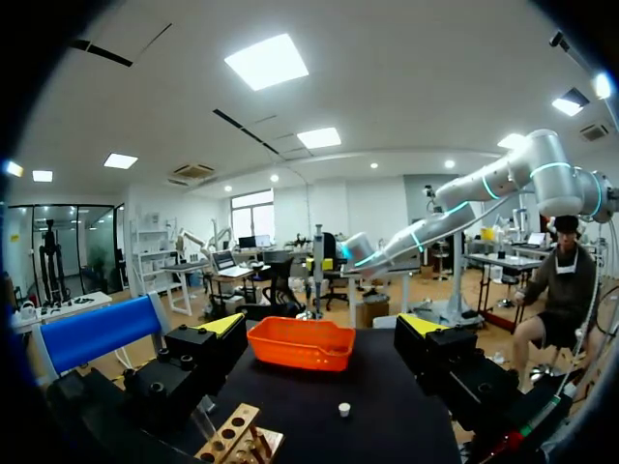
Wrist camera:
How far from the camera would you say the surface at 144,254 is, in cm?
316.6 centimetres
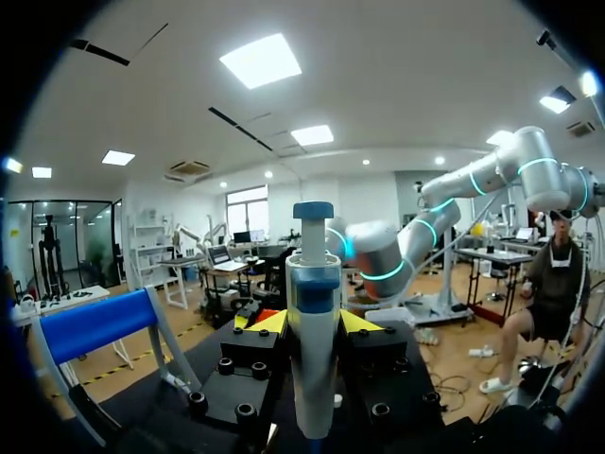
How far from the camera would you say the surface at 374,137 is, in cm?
315.6 centimetres
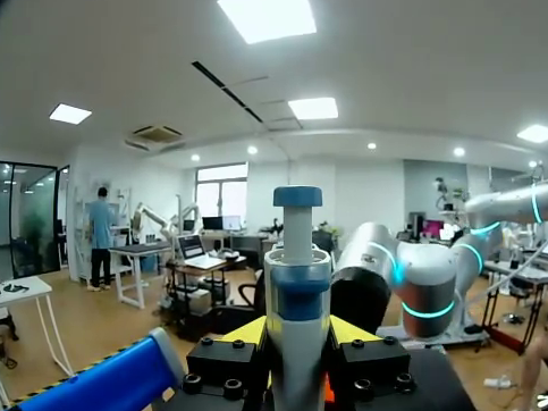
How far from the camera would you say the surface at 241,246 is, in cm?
551.5 centimetres
